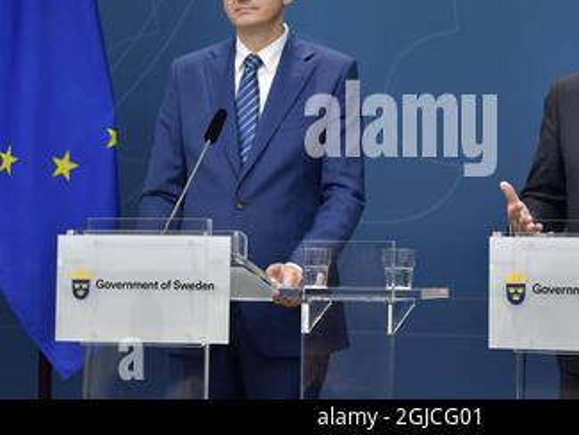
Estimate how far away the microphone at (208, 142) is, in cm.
819.3
